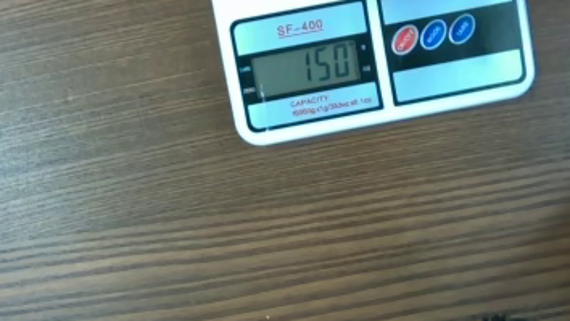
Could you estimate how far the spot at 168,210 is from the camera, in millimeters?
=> around 271 mm
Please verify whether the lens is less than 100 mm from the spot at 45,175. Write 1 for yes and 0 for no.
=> 0
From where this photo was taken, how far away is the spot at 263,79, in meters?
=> around 0.257 m
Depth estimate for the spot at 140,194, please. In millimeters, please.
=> around 271 mm
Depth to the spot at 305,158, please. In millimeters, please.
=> around 275 mm
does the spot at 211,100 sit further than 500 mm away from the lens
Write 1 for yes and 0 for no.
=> 0
